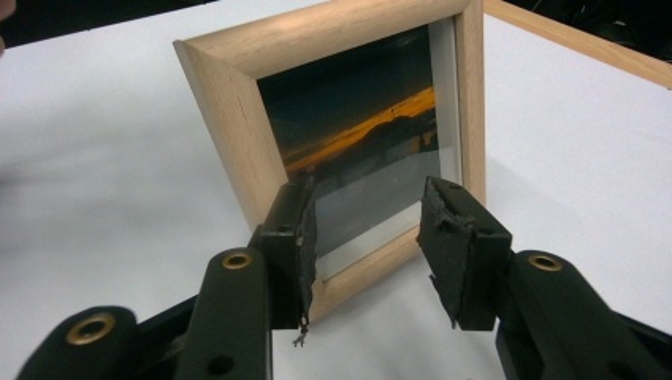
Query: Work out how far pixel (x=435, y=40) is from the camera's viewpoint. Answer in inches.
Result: 5.8 inches
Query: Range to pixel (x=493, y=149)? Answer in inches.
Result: 9.5 inches
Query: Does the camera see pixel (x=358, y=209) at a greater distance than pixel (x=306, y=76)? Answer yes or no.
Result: yes
